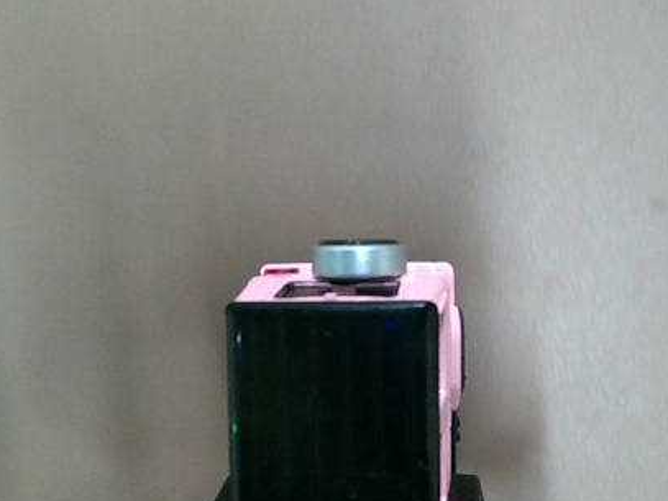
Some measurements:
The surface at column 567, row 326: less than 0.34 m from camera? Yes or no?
yes
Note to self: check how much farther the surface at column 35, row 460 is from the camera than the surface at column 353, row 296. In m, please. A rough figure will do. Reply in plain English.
It's 0.06 m farther away.
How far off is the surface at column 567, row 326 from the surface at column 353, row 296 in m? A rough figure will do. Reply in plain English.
Around 0.07 m, point to point.
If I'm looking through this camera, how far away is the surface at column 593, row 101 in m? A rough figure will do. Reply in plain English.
Roughly 0.16 m.
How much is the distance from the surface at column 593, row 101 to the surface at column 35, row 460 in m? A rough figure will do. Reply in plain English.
About 0.18 m, straight-line.
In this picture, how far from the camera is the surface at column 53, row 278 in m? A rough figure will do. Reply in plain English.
I'd say 0.18 m.
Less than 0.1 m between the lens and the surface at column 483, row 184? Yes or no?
no
